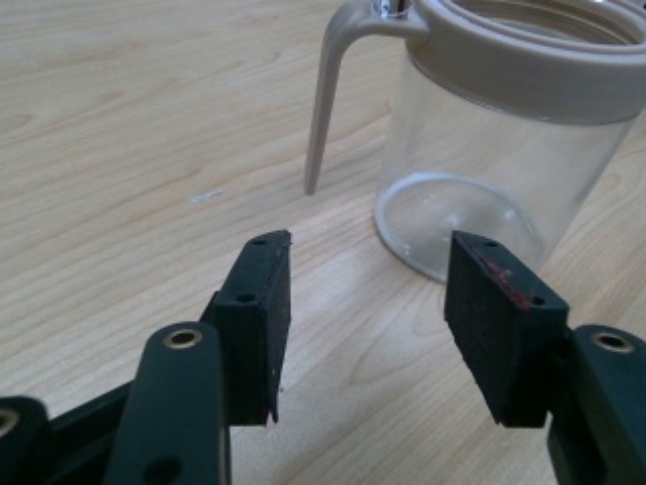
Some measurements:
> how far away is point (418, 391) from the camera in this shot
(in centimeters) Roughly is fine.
Approximately 14 cm.
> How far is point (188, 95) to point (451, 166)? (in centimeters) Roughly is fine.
roughly 19 cm
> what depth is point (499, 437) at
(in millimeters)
Roughly 132 mm from the viewpoint.
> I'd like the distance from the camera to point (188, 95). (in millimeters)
The camera is 266 mm from point (188, 95).
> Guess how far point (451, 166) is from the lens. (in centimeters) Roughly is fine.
About 14 cm.
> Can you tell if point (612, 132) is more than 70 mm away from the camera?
Yes.
